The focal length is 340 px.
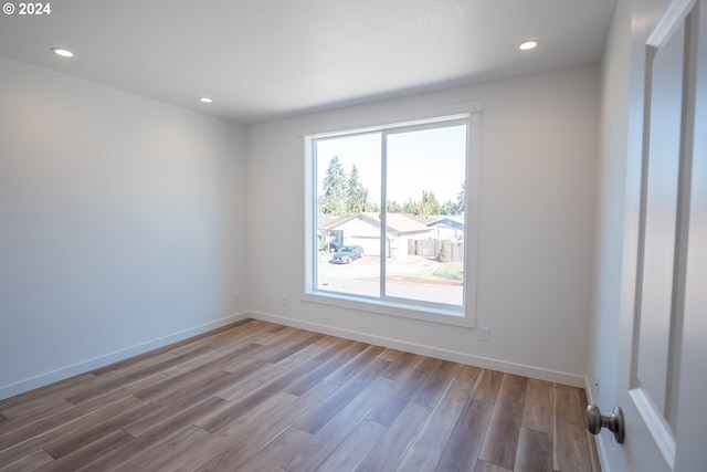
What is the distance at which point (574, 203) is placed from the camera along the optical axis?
108 inches

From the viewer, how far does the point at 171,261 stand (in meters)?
3.79

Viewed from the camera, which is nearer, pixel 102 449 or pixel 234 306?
pixel 102 449

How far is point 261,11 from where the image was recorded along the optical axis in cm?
203

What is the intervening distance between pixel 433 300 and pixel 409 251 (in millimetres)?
571

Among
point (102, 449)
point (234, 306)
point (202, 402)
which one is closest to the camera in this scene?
point (102, 449)

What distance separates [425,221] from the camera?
3545 mm

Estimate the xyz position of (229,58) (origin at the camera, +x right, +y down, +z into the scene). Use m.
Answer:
(-0.97, -1.39, 2.63)

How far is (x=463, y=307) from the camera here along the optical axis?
335cm

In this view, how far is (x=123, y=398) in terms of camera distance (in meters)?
2.65

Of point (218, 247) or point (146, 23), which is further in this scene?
point (218, 247)

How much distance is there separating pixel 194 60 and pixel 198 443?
109 inches

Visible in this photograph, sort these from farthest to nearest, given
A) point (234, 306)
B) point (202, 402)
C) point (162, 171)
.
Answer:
point (234, 306), point (162, 171), point (202, 402)

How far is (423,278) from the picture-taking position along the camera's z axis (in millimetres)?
3590

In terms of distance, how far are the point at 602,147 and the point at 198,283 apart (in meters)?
4.21

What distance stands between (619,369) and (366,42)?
93.5 inches

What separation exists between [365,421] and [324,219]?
8.24 ft

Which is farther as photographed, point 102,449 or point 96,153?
point 96,153

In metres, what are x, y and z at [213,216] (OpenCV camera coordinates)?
(-1.76, -0.25, 4.25)

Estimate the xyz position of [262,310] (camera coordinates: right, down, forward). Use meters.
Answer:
(-1.25, 1.02, 4.64)

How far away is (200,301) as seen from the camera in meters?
4.11

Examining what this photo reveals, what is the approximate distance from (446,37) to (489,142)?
109 centimetres

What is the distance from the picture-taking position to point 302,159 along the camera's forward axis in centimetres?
419
